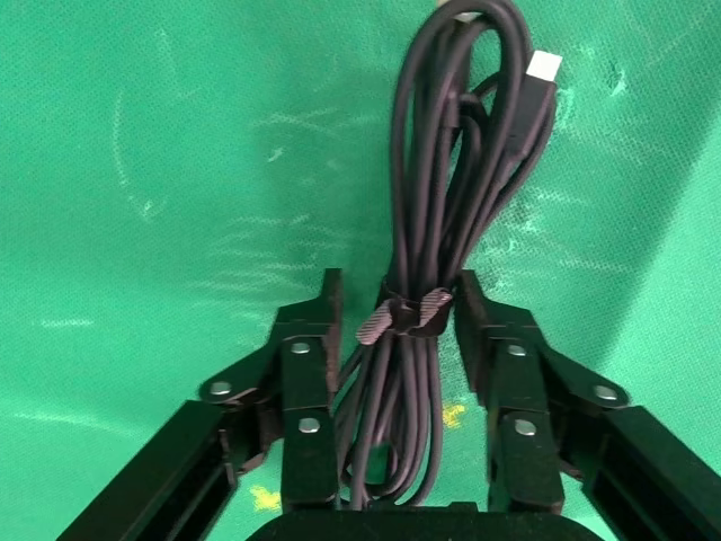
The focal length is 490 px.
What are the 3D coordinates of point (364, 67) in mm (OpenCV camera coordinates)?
(1, -64, 155)

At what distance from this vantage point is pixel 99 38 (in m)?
0.155

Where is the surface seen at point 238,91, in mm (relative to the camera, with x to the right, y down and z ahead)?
(-39, -57, 158)

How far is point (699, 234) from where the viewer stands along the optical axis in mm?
171

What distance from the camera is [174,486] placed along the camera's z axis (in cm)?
8.4

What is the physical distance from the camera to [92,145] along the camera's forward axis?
16.5 centimetres

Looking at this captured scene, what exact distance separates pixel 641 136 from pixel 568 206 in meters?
0.032

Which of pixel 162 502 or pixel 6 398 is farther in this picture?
pixel 6 398

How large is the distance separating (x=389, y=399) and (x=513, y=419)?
7.8cm

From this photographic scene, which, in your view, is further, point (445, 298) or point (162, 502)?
point (445, 298)

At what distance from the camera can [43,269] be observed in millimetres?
178

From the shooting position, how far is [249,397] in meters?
0.108

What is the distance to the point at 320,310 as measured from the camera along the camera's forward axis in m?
0.140

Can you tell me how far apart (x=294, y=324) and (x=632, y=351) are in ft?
0.443

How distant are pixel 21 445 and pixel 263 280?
0.125m

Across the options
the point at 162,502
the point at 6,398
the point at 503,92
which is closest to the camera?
the point at 162,502

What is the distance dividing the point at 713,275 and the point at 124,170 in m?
0.213

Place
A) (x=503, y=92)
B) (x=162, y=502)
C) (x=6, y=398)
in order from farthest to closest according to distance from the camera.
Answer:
(x=6, y=398), (x=503, y=92), (x=162, y=502)

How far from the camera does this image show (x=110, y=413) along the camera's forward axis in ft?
0.637

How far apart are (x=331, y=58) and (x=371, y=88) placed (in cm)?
1.5

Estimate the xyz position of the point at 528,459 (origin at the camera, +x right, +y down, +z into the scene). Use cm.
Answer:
(3.0, 3.4, 8.6)

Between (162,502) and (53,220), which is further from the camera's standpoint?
(53,220)

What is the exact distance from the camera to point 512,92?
136mm
